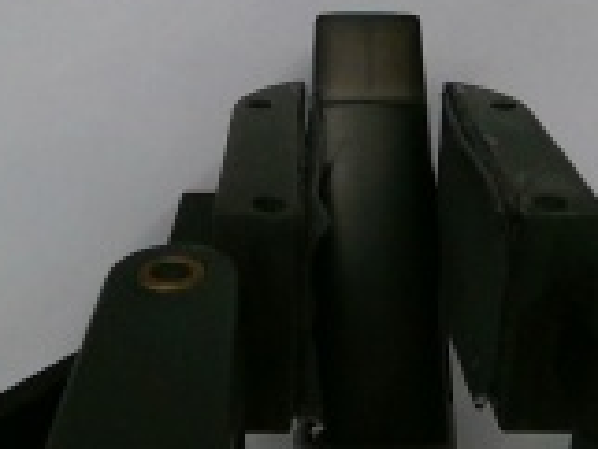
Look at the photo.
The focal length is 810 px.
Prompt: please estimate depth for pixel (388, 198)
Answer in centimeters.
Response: 9.5 centimeters

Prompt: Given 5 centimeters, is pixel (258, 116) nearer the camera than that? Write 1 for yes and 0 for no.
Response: 0

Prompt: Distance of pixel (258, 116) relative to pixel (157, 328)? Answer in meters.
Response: 0.038 meters

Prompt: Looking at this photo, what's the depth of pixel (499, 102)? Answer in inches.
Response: 3.8 inches

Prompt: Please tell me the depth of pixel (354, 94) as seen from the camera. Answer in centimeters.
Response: 10.0 centimeters

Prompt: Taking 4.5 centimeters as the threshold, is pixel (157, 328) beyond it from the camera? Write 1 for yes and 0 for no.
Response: 1

